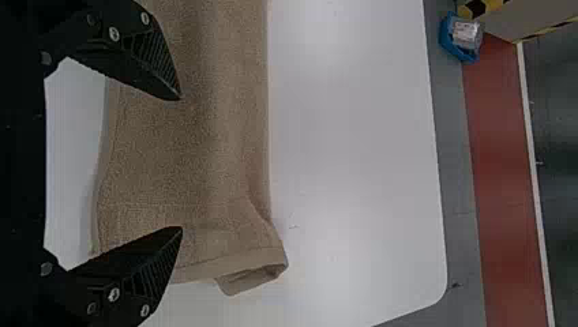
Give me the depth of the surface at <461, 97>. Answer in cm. That's 198 cm.
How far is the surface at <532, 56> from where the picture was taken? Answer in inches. The camera is 104 in from the surface at <532, 56>.
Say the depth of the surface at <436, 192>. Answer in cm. I'd estimate 46 cm.
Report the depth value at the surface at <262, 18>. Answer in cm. I'd say 31 cm.
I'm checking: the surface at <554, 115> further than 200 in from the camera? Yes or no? No.
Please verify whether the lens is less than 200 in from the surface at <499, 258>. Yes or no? Yes.
